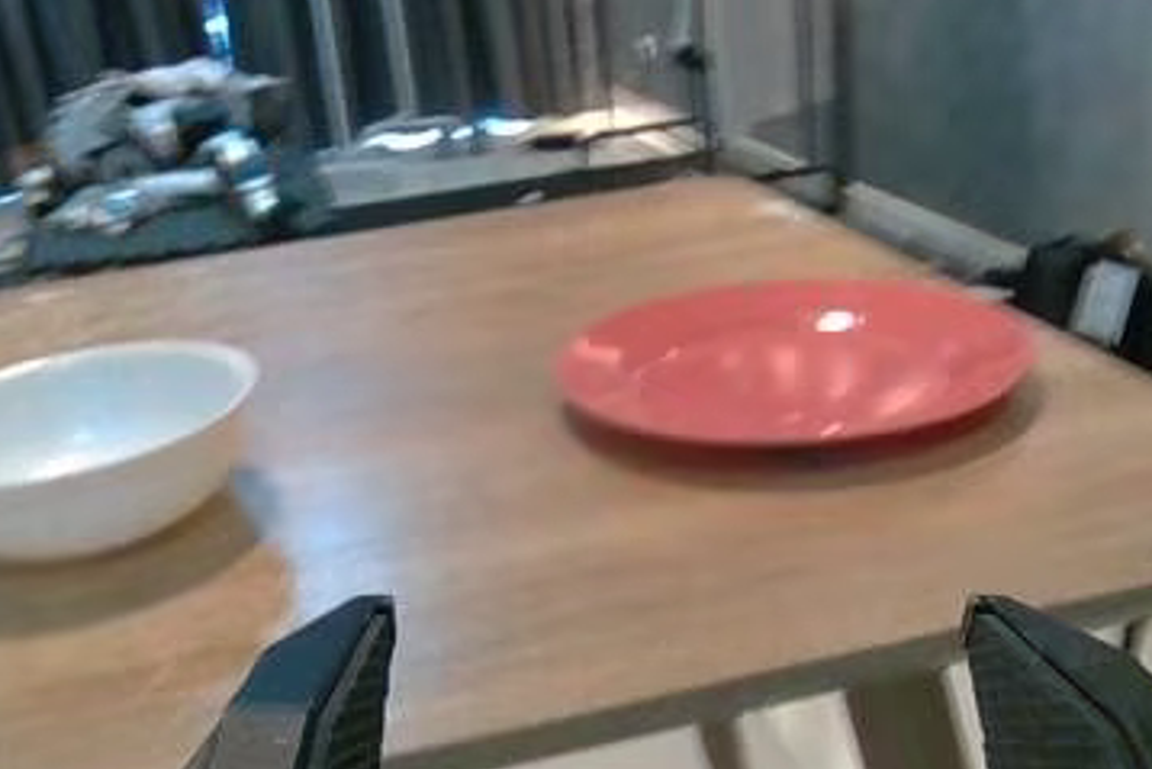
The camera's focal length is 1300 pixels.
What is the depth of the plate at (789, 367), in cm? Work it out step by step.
Actual size ≈ 19.7 cm
Endpoints: (558, 388), (1039, 346)
Size in the image = √((1039 − 558)² + (388 − 346)²) = 483 px
Depth = focal length × actual size / size in the image = 1300 × 19.7 / 483 = 53.0 cm
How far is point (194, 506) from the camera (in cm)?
48.6
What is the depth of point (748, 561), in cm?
43.2
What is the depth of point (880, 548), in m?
0.433
